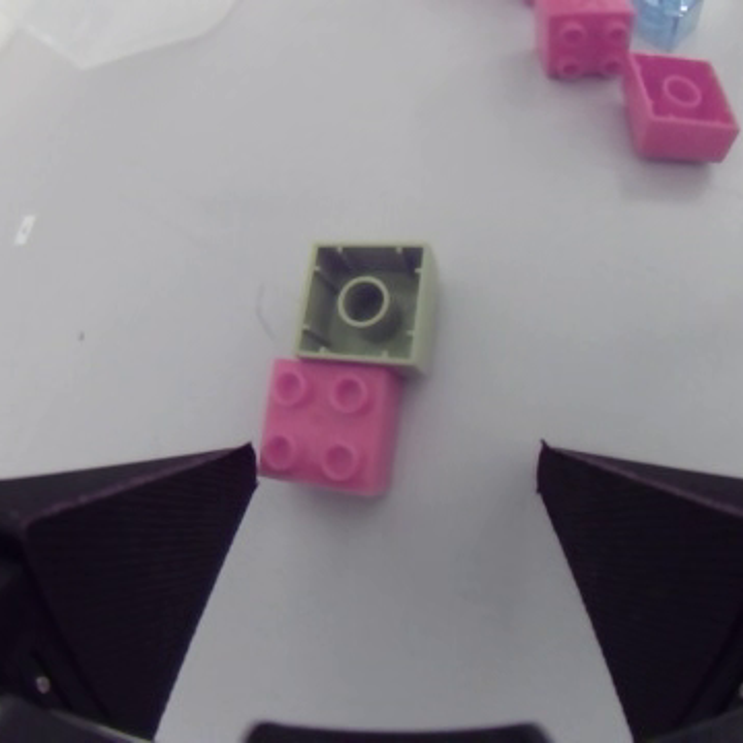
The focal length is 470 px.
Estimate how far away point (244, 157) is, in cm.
16.8
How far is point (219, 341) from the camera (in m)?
0.148
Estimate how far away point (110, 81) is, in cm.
22.1
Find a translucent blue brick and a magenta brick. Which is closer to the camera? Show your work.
Translucent blue brick: pixel (669, 31), depth: about 13.1 cm
Magenta brick: pixel (335, 401), depth: about 11.0 cm
Depths: 11.0 < 13.1
Answer: magenta brick
